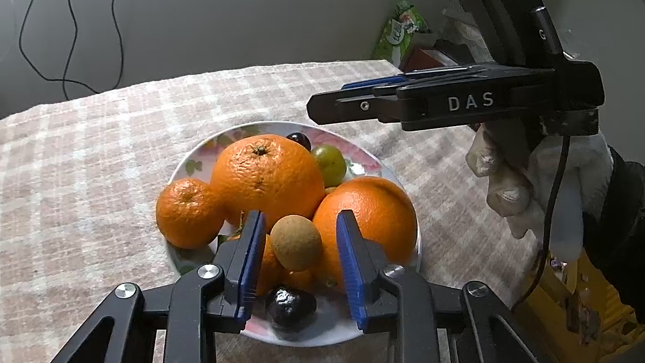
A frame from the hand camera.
In the real world, how wide is the small brown round fruit at (295, 237)?
Answer: It's about 24 mm across.
Using depth, how far is the flowered white plate at (333, 325) from the dark fruit at (289, 306)?
Answer: Close to 31 mm.
